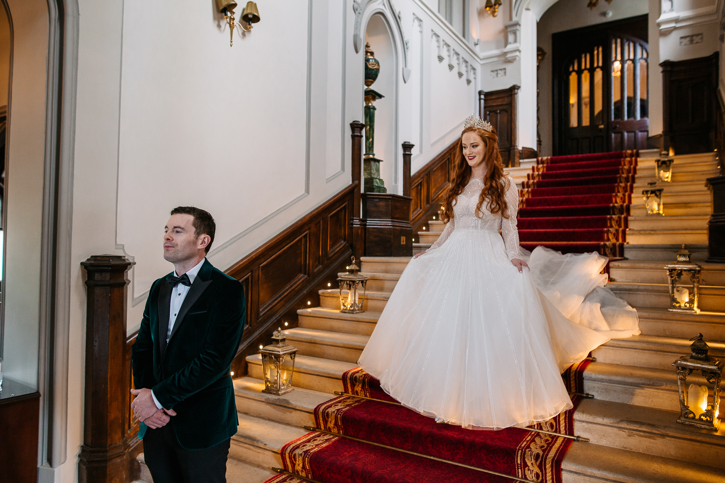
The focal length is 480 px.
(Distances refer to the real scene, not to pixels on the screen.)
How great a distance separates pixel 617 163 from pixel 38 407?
6.90m

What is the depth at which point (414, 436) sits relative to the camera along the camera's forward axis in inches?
97.7

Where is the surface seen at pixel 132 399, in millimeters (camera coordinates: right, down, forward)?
(-1359, 932, 2832)

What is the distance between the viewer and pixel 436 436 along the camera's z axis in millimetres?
2416

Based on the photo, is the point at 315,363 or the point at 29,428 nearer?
the point at 29,428

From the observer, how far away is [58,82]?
2.65 m

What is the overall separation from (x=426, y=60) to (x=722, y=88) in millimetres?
3606

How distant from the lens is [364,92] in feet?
17.1

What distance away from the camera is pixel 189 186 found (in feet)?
11.1

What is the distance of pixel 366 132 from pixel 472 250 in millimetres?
2901

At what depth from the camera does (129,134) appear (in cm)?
298

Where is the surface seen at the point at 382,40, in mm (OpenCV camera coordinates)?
(260, -2591, 6160)

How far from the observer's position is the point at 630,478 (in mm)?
1990

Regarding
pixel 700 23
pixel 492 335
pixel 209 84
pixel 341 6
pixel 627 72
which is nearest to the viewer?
pixel 492 335

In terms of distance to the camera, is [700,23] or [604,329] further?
[700,23]

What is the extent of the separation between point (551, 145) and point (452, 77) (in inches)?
166

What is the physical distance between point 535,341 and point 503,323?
0.55ft

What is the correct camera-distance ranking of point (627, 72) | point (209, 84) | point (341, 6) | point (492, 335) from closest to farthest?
point (492, 335)
point (209, 84)
point (341, 6)
point (627, 72)

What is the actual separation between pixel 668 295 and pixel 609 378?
3.36ft

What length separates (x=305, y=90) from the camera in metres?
4.45

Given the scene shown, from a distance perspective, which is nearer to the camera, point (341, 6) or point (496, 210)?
point (496, 210)

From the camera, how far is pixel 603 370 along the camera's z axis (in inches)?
106

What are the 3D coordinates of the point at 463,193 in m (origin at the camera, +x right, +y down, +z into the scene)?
(0.60, -0.29, 2.84)
